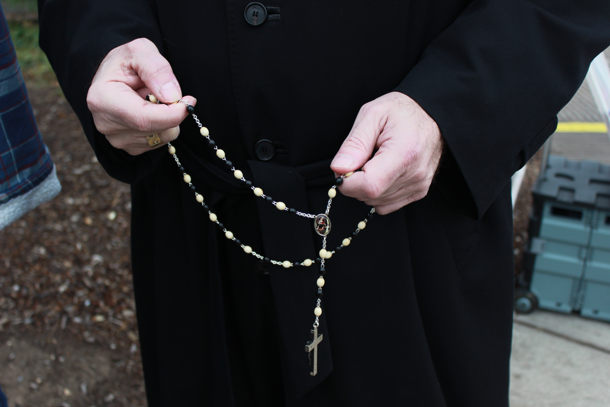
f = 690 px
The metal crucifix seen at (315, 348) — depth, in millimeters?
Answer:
The metal crucifix seen at (315, 348) is at a depth of 580mm.
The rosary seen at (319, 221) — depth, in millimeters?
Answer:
The rosary seen at (319, 221) is at a depth of 570mm.
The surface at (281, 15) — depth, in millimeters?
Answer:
The surface at (281, 15) is at a depth of 550mm.
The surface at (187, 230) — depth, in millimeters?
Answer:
The surface at (187, 230) is at a depth of 643mm.
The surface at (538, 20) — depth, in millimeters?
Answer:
The surface at (538, 20) is at a depth of 534mm.
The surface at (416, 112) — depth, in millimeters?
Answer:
The surface at (416, 112) is at a depth of 507mm.
